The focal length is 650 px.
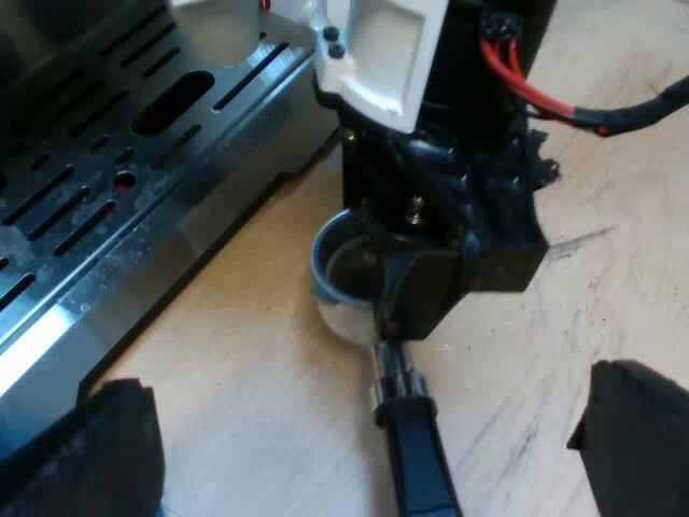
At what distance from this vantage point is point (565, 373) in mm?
320

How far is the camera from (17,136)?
0.324m

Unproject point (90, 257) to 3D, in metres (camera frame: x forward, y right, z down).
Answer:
(0.285, -0.114, -0.007)

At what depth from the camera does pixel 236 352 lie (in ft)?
1.062

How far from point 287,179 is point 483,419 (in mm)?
180

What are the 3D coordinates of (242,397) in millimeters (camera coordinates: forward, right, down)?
(310, -52, 58)

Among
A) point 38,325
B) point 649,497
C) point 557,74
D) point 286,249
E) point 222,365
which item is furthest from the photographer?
point 557,74

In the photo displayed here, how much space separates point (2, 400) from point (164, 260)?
0.088 m

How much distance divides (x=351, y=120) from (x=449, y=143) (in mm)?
40

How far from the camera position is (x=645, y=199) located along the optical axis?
1.267ft

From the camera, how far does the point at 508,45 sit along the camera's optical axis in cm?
19.1

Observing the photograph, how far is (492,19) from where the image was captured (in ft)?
0.610

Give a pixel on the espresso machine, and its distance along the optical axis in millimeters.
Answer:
(108, 183), 308 millimeters

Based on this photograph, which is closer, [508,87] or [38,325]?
[508,87]

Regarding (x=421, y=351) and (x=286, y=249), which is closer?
(x=421, y=351)

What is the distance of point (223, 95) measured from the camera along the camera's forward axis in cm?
34.4

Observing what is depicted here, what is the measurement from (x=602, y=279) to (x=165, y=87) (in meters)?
0.254

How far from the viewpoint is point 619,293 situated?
0.347m
